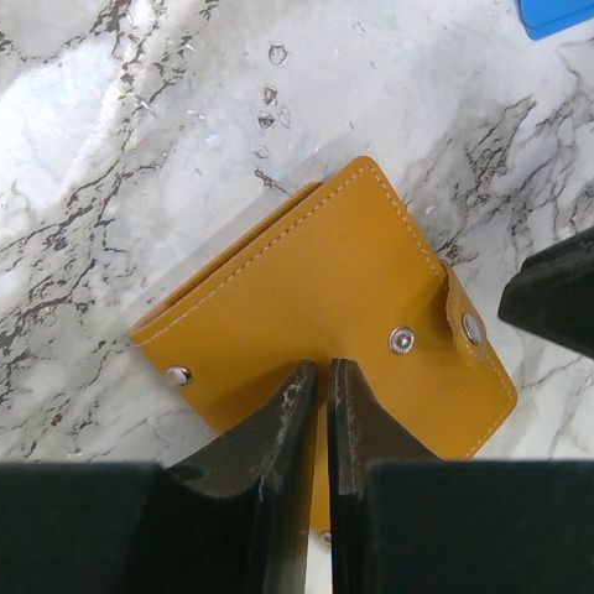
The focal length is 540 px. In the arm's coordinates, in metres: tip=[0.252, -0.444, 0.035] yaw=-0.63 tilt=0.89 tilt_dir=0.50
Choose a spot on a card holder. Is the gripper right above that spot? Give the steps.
Card holder: pixel (318, 322)
Going straight down, the gripper lands at: (298, 358)
Gap right in the picture ≈ -0.001 m
Gap up in the picture ≈ 0.014 m
Picture right, in the arm's axes = (cos(yaw), sin(yaw)) = (cos(-0.63), sin(-0.63)) = (0.808, -0.589)
Picture up, in the arm's axes = (-sin(yaw), cos(yaw)) = (0.589, 0.808)
Move = gap right × picture right + gap up × picture up = -0.001 × (0.808, -0.589) + 0.014 × (0.589, 0.808) = (0.007, 0.012) m
Target = tip + move = (0.252, -0.444) + (0.007, 0.012) = (0.259, -0.432) m
Distance to move = √(0.007² + 0.012²) = 0.014 m
Lined up (within 0.02 m)? 0.014 < 0.02, so yes
